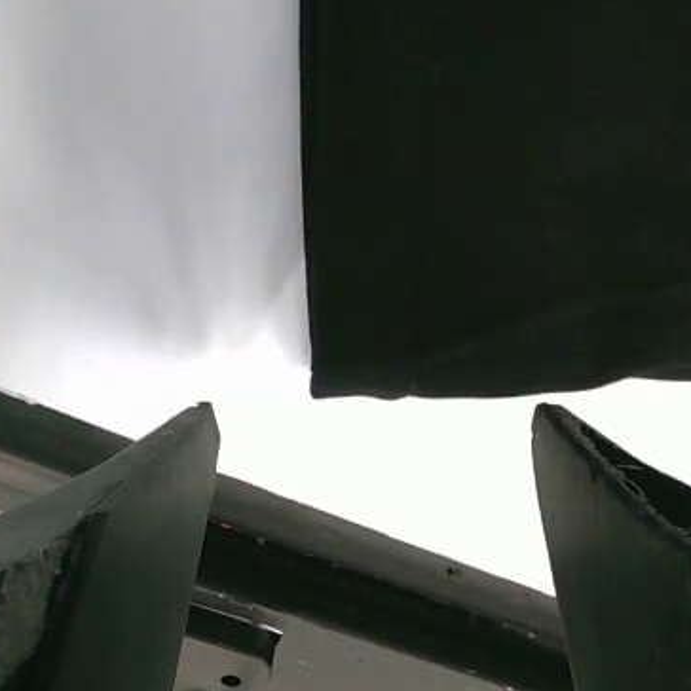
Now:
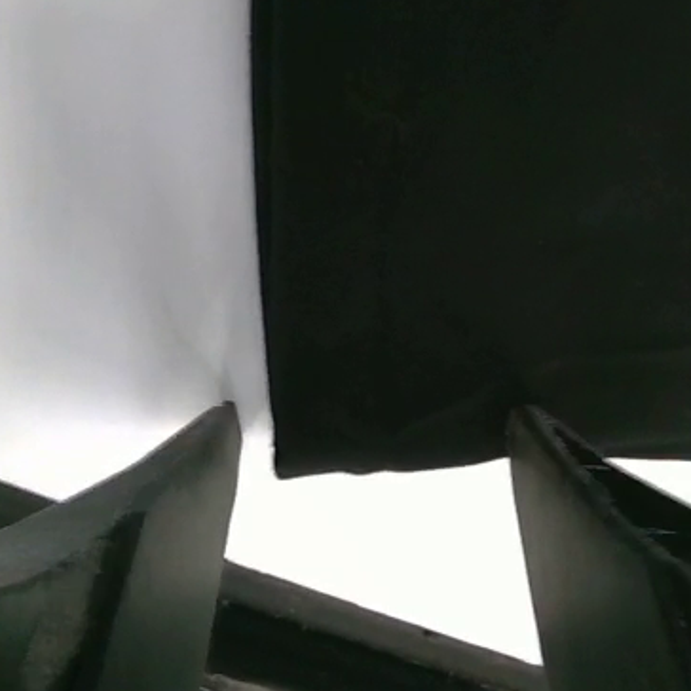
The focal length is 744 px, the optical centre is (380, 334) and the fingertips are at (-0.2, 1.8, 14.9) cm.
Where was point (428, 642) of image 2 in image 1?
[451, 581]
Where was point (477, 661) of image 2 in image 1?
[497, 600]
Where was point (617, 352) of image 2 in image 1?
[633, 285]
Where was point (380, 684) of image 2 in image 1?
[406, 619]
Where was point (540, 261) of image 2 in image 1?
[560, 197]
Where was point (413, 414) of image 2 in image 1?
[442, 339]
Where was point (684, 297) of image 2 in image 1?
out of view
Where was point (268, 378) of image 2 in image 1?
[307, 299]
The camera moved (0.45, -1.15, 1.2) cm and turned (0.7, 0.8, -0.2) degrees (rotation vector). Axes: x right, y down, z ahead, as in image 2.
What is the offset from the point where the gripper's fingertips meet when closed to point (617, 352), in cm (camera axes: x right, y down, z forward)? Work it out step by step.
Same point in image 1: (633, 285)
Lens distortion: small
Corrected for the turn = (633, 285) rotated by (-0.7, -0.8, 0.2) degrees = (621, 295)
Shift in y = 295 - 352 = -57 px
Pixels from centre = 295 - 334 = -39 px
Depth = (focal length * move down - pixels from centre * move ahead) / shift = (744 * (-1.15) - (-39) * 1.2) / (-57) = (-855.6 - (-46.8)) / (-57) = -808.8 / (-57) = 14.2 cm
Right of the camera = (x - centre x) * depth / focal length = (617 - 380) * 14.2 / 744 = 4.5 cm
Down from the camera = (y - centre y) * depth / focal length = (352 - 334) * 14.2 / 744 = 0.3 cm
Offset = (right, down, depth) - fingertips = (4.5, 0.3, 14.2) - (-0.2, 1.8, 14.9) = (4.7, -1.5, -0.7) cm
Between the fingers? maybe
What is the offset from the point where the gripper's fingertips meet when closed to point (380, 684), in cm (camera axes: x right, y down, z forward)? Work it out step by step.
Same point in image 1: (406, 619)
Lens distortion: small
Corrected for the turn = (406, 619) rotated by (-0.7, -0.8, 0.2) degrees = (395, 629)
Shift in y = 629 - 684 = -55 px
Pixels from centre = 629 - 334 = 295 px
Depth = (focal length * move down - pixels from centre * move ahead) / shift = (744 * (-1.15) - 295 * 1.2) / (-55) = (-855.6 - 354) / (-55) = -1209.6 / (-55) = 22.0 cm
Right of the camera = (x - centre x) * depth / focal length = (380 - 380) * 22.0 / 744 = 0.0 cm
Down from the camera = (y - centre y) * depth / focal length = (684 - 334) * 22.0 / 744 = 10.3 cm
Offset = (right, down, depth) - fingertips = (0.0, 10.3, 22.0) - (-0.2, 1.8, 14.9) = (0.2, 8.5, 7.1) cm
Between the fingers? no
